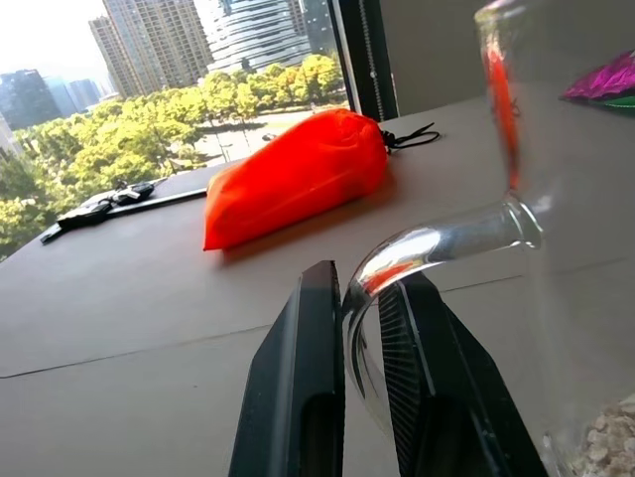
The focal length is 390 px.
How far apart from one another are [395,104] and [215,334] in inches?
24.28

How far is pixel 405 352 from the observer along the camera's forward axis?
0.068 metres

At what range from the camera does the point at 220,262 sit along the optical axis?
326mm

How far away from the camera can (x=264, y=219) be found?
1.125 ft

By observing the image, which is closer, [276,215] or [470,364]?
[470,364]

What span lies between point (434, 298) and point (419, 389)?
0.021m

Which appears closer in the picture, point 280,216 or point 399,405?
point 399,405

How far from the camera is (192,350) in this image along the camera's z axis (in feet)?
0.756

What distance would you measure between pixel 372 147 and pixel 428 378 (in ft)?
1.064

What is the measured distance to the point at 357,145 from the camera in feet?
1.198

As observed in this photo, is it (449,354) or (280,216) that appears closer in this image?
(449,354)

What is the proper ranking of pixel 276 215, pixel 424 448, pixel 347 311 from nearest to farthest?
pixel 424 448 < pixel 347 311 < pixel 276 215

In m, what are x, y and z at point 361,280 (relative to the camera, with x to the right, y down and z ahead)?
(0.009, 0.009, 0.087)

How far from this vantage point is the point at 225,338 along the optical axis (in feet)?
0.768

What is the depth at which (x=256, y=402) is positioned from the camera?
0.200 feet

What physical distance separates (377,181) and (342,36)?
48.4 cm

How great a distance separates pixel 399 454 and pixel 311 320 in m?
0.029

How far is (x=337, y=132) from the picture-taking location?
371 millimetres

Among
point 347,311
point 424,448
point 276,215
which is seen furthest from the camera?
point 276,215

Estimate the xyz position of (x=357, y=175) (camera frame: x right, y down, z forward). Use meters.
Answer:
(0.034, -0.057, 0.360)

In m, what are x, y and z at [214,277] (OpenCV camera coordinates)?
(-0.084, 0.031, 0.308)

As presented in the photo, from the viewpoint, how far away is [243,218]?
1.112 ft
